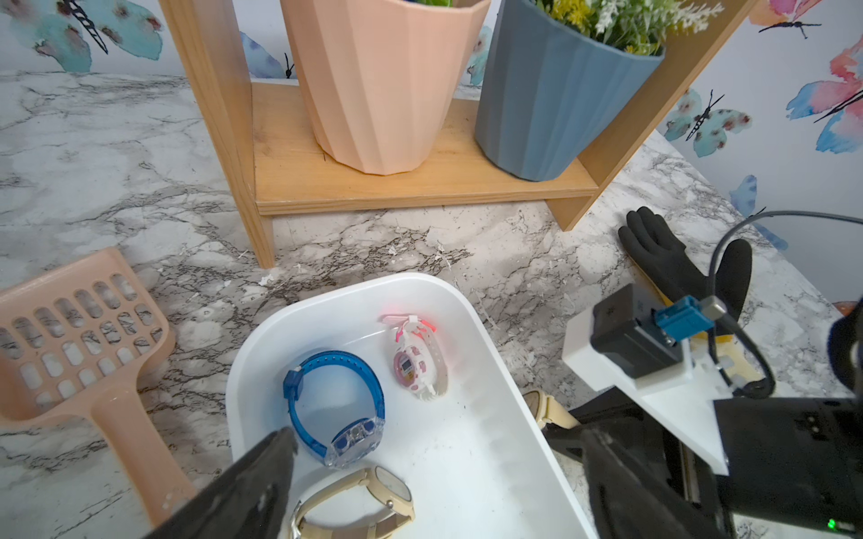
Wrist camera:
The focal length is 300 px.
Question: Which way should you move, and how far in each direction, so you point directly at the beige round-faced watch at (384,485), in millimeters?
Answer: left: 32 mm and down: 110 mm

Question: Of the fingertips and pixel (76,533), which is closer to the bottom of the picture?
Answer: pixel (76,533)

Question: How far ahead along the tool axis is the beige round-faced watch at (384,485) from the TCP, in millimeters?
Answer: about 52 mm

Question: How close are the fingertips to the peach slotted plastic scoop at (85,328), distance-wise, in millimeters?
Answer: about 281 mm

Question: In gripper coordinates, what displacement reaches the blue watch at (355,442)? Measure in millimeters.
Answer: left: 51 mm, down: 88 mm and forward: 64 mm

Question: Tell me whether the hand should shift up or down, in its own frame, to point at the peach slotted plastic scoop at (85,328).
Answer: down

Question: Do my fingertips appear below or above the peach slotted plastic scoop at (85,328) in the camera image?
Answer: below

